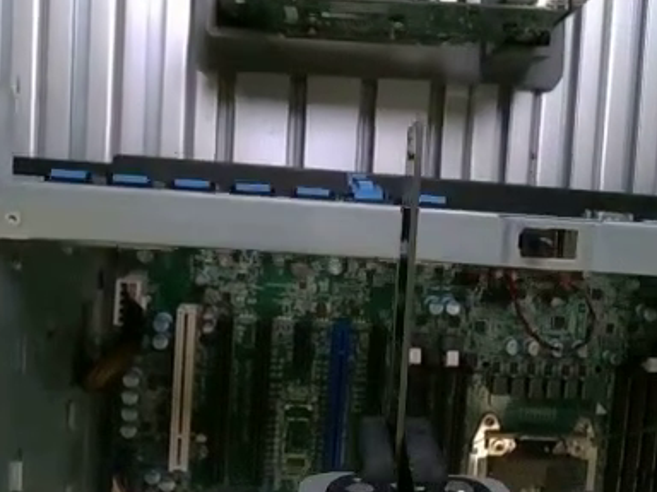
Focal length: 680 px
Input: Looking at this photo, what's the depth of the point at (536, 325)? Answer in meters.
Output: 0.375m.
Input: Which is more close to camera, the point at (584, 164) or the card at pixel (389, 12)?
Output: The card at pixel (389, 12).
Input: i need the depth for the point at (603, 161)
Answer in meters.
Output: 0.391m.
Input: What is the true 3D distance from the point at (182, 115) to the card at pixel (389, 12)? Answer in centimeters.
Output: 12.7cm.
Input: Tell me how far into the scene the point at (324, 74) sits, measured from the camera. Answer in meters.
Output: 0.373m.
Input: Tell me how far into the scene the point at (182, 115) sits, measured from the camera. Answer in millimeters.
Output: 368mm.
